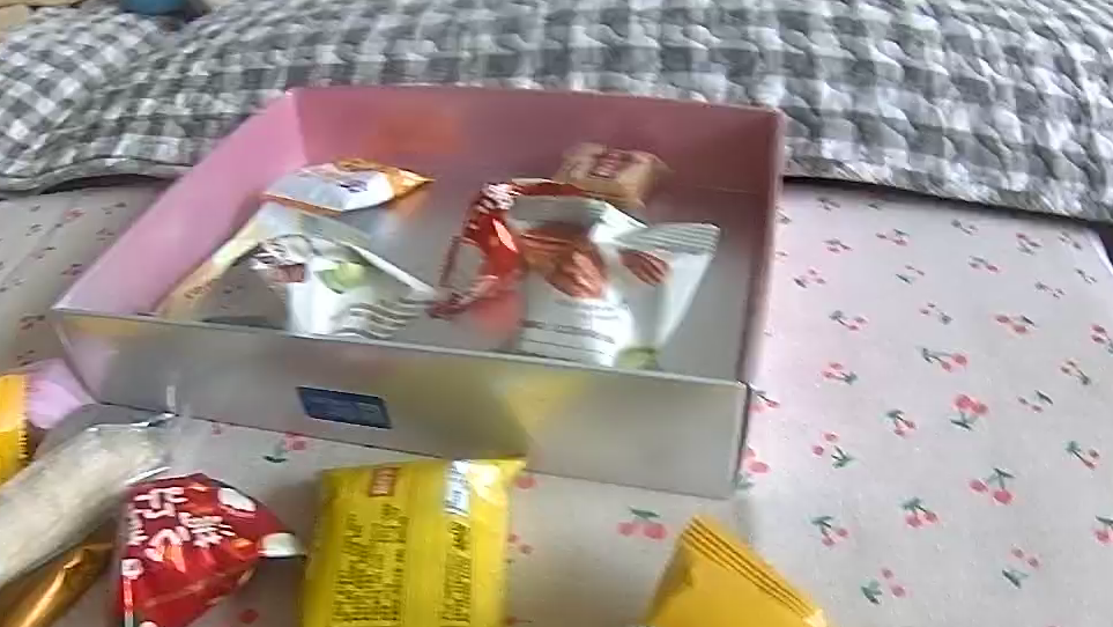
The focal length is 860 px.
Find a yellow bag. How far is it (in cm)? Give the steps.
Position in the image: (403, 575)
Edges: (304, 582), (504, 582)
Span in the image = 504 - 304 = 200 px
Actual span ~ 5.2 cm
Distance = focal length * actual span / span in the image = 860 * 5.2 / 200 = 22.4 cm
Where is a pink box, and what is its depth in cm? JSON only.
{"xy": [436, 392], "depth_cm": 25.5}
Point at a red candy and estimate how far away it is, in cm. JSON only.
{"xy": [198, 539], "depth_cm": 21.4}
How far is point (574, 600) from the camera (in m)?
0.234
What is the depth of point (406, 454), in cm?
27.8
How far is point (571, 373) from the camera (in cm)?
23.9
